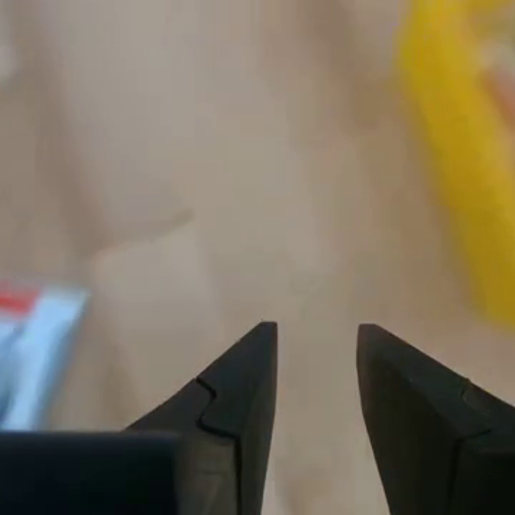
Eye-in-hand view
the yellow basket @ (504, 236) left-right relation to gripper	Right.
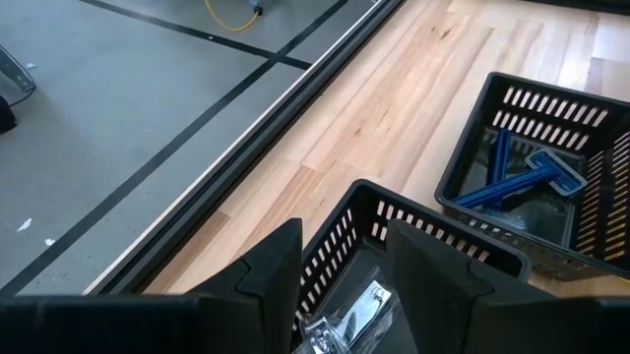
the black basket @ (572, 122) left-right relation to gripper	Right.
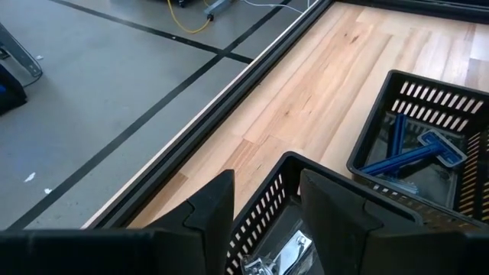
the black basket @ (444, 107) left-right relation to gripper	Right.
